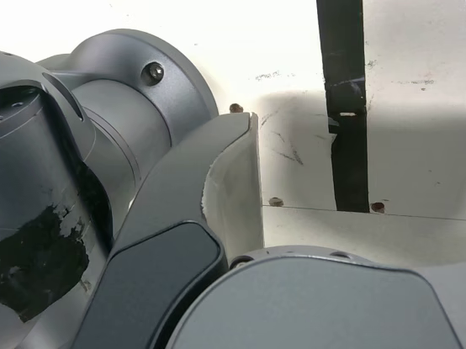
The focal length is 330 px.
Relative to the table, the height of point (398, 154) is zero millimetres.
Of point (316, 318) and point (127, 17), point (316, 318) is higher.
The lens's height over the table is one hundred sixty-four millimetres.
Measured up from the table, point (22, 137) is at one hundred one millimetres.
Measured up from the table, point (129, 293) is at one hundred thirty-six millimetres.
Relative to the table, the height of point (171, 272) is one hundred thirty millimetres.
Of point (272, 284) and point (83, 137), point (83, 137) is lower.
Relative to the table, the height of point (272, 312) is one hundred thirty-five millimetres.
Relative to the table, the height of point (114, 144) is sixty millimetres.
